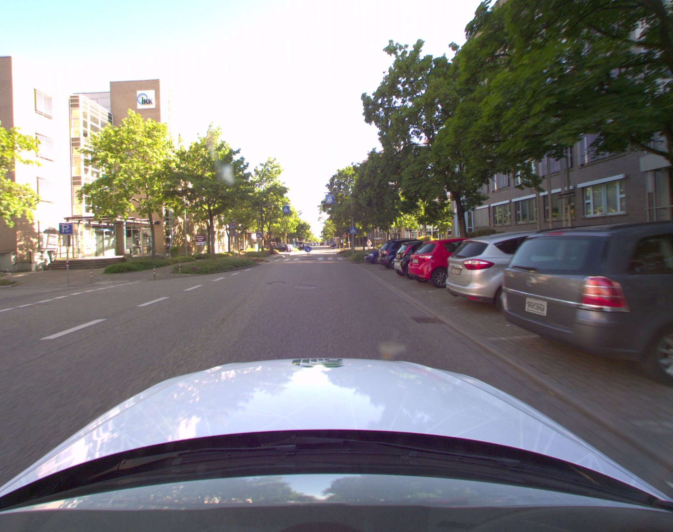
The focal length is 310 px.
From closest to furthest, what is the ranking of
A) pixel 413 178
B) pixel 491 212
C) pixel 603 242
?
pixel 603 242 < pixel 413 178 < pixel 491 212

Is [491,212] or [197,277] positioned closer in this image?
[197,277]

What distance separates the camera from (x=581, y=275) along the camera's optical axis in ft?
11.4

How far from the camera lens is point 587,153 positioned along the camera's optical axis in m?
11.2

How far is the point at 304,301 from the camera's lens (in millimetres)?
8274

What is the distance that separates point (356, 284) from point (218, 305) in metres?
5.25

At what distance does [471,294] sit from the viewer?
6556 mm

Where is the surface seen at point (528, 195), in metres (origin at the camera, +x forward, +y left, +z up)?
(28.14, -16.62, 6.13)

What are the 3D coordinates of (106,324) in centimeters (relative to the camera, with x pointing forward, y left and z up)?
(626, 482, -121)

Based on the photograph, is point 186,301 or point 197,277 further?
point 197,277

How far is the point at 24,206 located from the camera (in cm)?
1686

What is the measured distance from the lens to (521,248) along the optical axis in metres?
4.54

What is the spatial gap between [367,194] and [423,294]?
10.4 m

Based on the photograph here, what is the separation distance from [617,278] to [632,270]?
151 millimetres

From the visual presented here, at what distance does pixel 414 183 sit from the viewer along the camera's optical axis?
49.9 ft

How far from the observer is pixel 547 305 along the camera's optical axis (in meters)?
3.96

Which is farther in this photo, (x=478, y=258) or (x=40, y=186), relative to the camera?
(x=40, y=186)

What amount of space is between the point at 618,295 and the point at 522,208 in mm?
30388

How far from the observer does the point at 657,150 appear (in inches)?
332

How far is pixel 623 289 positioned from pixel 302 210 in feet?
248

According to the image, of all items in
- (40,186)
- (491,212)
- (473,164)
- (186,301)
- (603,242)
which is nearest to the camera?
(603,242)

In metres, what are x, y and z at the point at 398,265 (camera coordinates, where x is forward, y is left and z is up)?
(13.00, -2.48, 0.07)

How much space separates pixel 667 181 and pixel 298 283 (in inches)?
801
